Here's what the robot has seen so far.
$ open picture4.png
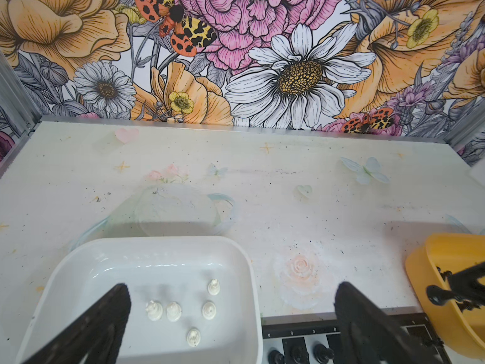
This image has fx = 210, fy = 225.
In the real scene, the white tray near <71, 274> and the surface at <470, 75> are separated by 0.91m, point to point.
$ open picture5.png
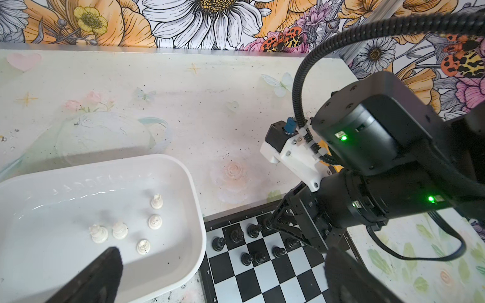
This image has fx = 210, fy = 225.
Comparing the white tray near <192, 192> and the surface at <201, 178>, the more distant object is the surface at <201, 178>.
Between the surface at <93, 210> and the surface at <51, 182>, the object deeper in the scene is the surface at <93, 210>.
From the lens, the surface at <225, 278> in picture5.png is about 0.31m away.
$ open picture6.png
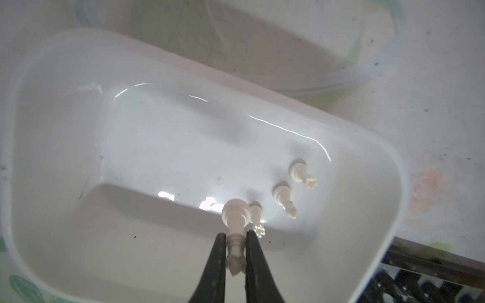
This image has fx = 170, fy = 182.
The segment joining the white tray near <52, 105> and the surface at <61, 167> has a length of 0.05m.
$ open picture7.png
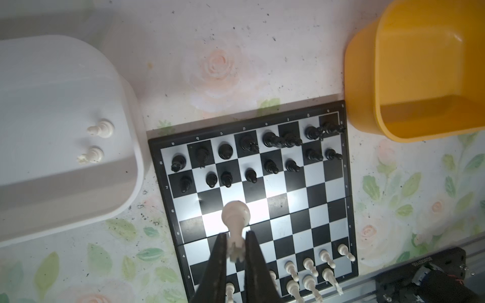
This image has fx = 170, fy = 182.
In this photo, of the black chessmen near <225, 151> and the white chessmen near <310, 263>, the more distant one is the white chessmen.
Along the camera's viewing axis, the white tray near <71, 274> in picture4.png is 0.27m out.
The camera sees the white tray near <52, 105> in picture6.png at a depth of 0.10m.
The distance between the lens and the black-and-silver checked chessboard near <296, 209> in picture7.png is 0.26m.
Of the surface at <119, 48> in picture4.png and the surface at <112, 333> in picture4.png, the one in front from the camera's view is the surface at <112, 333> in picture4.png.
